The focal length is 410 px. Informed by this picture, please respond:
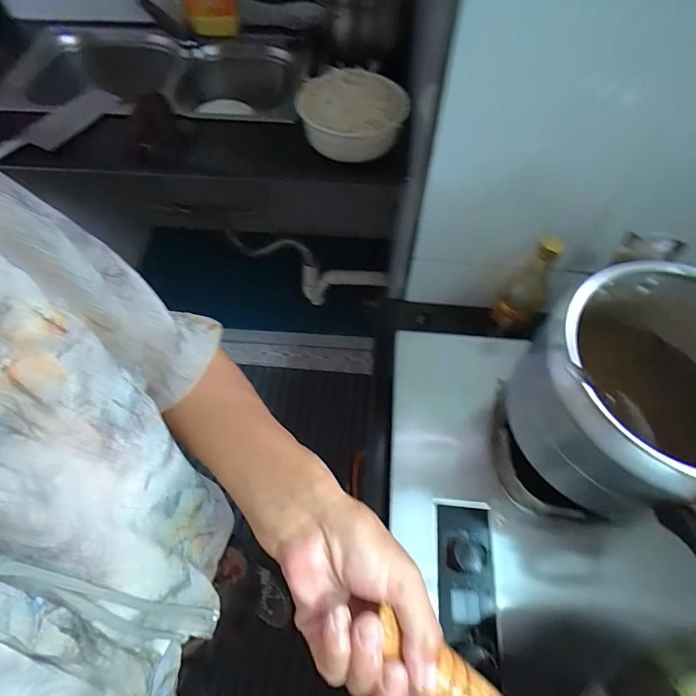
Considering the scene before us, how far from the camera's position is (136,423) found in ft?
0.803

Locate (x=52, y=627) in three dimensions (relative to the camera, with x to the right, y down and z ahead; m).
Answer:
(-0.152, 0.144, 0.210)

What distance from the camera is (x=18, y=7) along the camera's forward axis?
1158mm

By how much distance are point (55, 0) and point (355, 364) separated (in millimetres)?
1370

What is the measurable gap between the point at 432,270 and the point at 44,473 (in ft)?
2.066

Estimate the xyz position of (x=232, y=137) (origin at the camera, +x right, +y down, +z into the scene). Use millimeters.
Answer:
(-265, -482, 936)

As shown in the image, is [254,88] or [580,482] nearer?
[580,482]

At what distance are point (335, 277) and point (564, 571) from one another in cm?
107.5

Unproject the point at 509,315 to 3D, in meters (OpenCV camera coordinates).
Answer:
(0.264, -0.052, 0.669)

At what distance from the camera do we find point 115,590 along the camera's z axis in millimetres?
240

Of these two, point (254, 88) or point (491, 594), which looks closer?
point (491, 594)

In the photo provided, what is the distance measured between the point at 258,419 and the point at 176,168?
770 millimetres

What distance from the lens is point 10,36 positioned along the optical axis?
114.8cm

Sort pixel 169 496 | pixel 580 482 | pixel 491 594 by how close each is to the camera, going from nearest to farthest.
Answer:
pixel 169 496, pixel 580 482, pixel 491 594

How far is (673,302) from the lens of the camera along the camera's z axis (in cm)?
47.6

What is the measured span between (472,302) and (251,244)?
3.202 feet

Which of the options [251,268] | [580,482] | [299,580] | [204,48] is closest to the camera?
[299,580]

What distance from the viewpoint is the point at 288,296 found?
153.0cm

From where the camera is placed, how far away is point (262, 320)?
1.589 meters

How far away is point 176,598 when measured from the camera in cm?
28.9

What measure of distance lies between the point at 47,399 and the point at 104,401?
0.029m

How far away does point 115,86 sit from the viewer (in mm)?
1127

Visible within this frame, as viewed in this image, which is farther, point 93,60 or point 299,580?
point 93,60
